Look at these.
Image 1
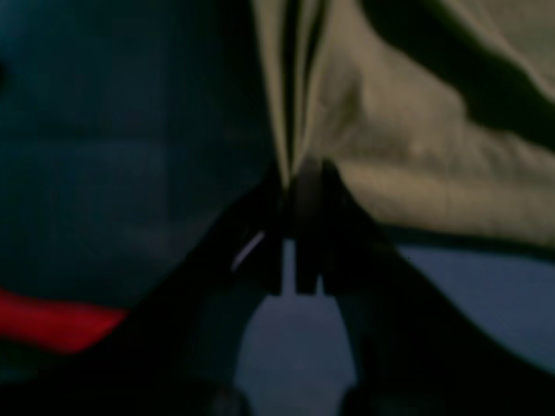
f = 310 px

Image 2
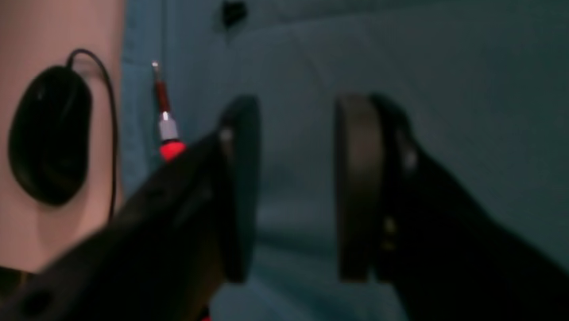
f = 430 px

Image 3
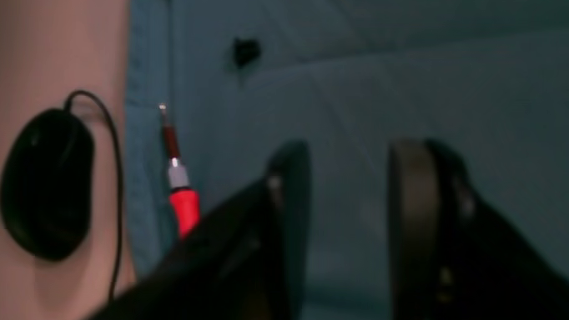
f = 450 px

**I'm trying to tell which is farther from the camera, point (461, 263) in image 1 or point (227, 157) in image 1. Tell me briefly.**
Point (461, 263) in image 1 sits farther back.

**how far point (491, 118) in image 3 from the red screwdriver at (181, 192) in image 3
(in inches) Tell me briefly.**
7.0 inches or so.

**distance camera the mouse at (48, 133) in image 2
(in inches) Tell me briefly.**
About 12.8 inches.

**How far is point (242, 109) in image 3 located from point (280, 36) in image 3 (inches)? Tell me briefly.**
They're about 1.8 inches apart.

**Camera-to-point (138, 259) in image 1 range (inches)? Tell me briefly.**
About 4.9 inches from the camera.

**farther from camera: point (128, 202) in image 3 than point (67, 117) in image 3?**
No

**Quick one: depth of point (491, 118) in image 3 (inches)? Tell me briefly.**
I'd estimate 7.5 inches.

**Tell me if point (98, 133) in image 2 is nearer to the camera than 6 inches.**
No

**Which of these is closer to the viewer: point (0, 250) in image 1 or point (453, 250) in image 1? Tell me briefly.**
The closer one is point (0, 250) in image 1.

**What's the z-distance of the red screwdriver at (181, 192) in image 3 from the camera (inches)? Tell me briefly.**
10.9 inches from the camera.

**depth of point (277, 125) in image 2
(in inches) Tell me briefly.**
9.8 inches, roughly.

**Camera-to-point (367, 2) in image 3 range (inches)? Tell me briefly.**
9.2 inches.

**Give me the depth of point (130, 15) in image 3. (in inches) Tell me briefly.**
About 12.5 inches from the camera.

